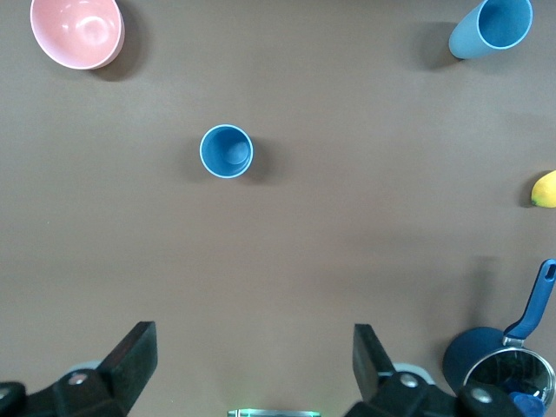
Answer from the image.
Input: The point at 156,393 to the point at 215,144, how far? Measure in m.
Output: 0.529
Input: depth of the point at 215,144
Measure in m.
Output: 0.557
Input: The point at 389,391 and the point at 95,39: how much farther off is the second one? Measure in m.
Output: 0.450
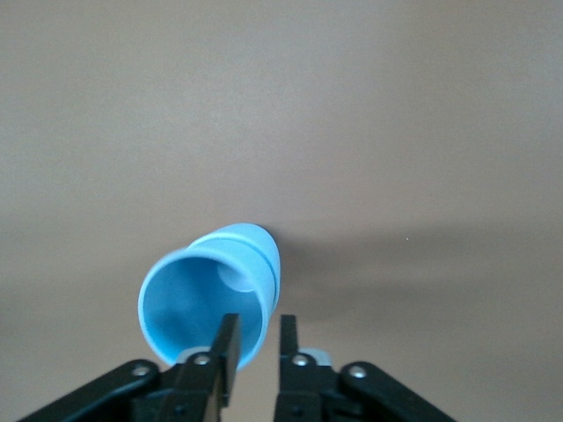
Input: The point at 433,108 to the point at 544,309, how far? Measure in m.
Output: 0.231
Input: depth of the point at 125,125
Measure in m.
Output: 0.341
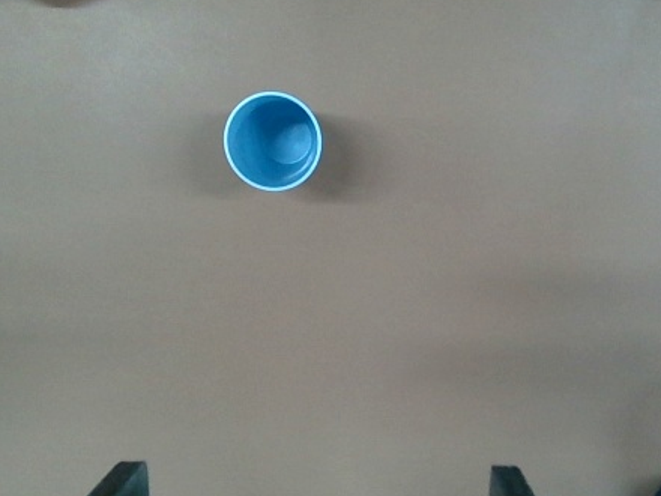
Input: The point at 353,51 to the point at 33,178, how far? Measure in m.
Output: 0.340
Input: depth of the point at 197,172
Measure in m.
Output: 0.587
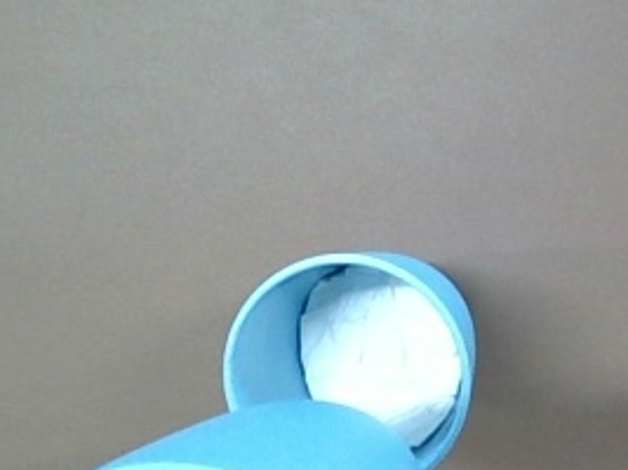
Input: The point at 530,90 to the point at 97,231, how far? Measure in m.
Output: 0.196
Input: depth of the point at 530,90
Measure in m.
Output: 0.367
